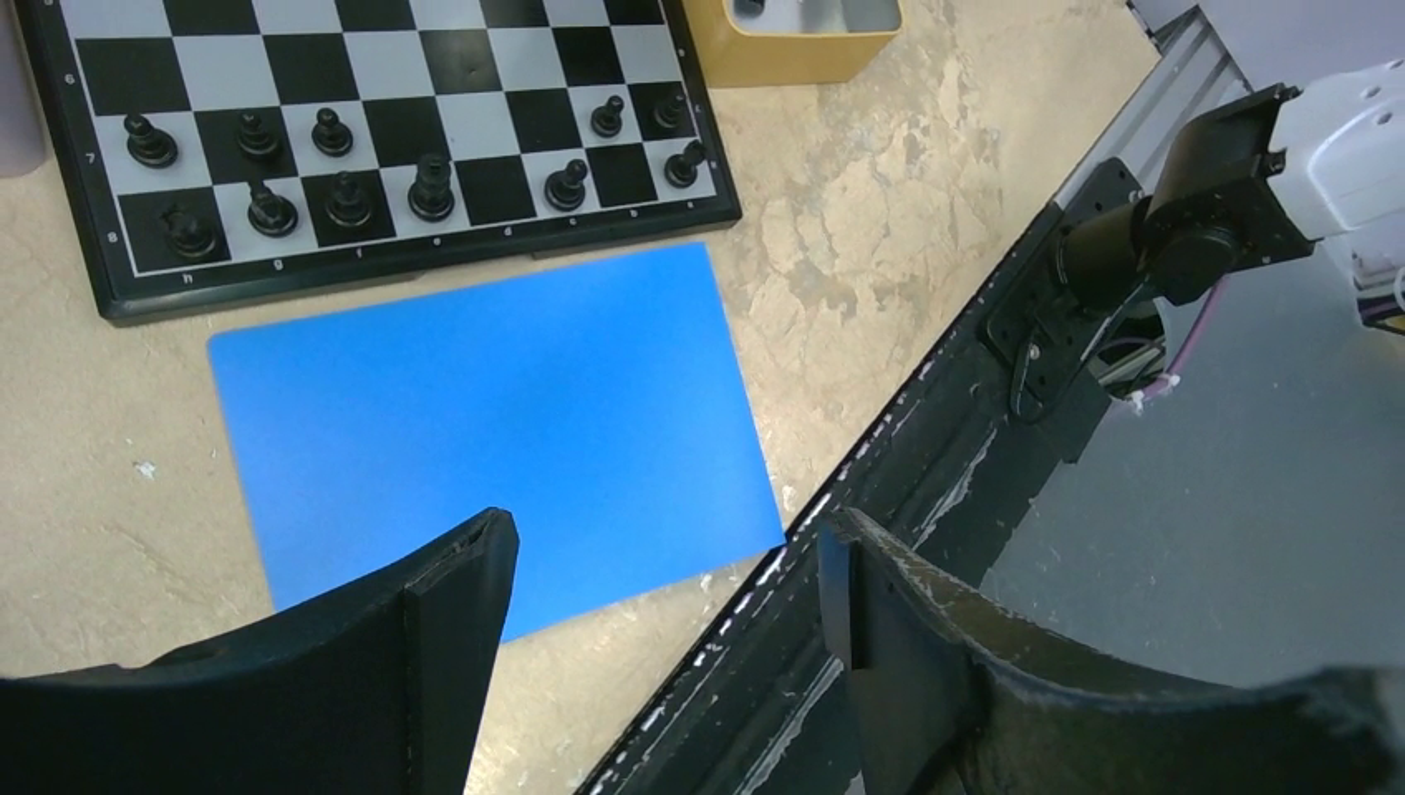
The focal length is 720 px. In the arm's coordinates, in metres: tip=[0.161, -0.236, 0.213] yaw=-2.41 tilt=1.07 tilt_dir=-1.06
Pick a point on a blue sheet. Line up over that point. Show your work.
Blue sheet: at (534, 396)
Going straight down, the gripper lands at: (532, 533)
Gap right in the image ~ -0.003 m
Gap up in the image ~ 0.062 m
Image right, in the arm's axes = (cos(yaw), sin(yaw)) = (cos(-2.41), sin(-2.41)) = (-0.744, -0.668)
Image up, in the arm's axes = (-sin(yaw), cos(yaw)) = (0.668, -0.744)
Move = gap right * image right + gap up * image up = -0.003 * (-0.744, -0.668) + 0.062 * (0.668, -0.744) = (0.044, -0.044) m
Target = tip + move = (0.161, -0.236) + (0.044, -0.044) = (0.205, -0.280) m
Distance to move = sqrt(0.044**2 + (-0.044)**2) = 0.062 m
Lined up to begin with (within 0.02 m)? 0.062 >= 0.02, so no
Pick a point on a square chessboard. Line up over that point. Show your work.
Square chessboard: at (461, 83)
Going straight down, the gripper lands at: (532, 533)
Gap right in the image ~ -0.048 m
Gap up in the image ~ 0.204 m
Image right, in the arm's axes = (cos(yaw), sin(yaw)) = (cos(-2.41), sin(-2.41)) = (-0.744, -0.668)
Image up, in the arm's axes = (-sin(yaw), cos(yaw)) = (0.668, -0.744)
Move = gap right * image right + gap up * image up = -0.048 * (-0.744, -0.668) + 0.204 * (0.668, -0.744) = (0.172, -0.120) m
Target = tip + move = (0.161, -0.236) + (0.172, -0.120) = (0.333, -0.356) m
Distance to move = sqrt(0.172**2 + (-0.120)**2) = 0.210 m
Lined up to begin with (within 0.02 m)? 0.210 >= 0.02, so no
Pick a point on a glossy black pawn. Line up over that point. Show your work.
Glossy black pawn: at (153, 149)
Going straight down, the gripper lands at: (532, 533)
Gap right in the image ~ -0.156 m
Gap up in the image ~ 0.142 m
Image right, in the arm's axes = (cos(yaw), sin(yaw)) = (cos(-2.41), sin(-2.41)) = (-0.744, -0.668)
Image up, in the arm's axes = (-sin(yaw), cos(yaw)) = (0.668, -0.744)
Move = gap right * image right + gap up * image up = -0.156 * (-0.744, -0.668) + 0.142 * (0.668, -0.744) = (0.211, -0.001) m
Target = tip + move = (0.161, -0.236) + (0.211, -0.001) = (0.372, -0.237) m
Distance to move = sqrt(0.211**2 + (-0.001)**2) = 0.211 m
Lined up to begin with (within 0.02 m)? 0.211 >= 0.02, so no
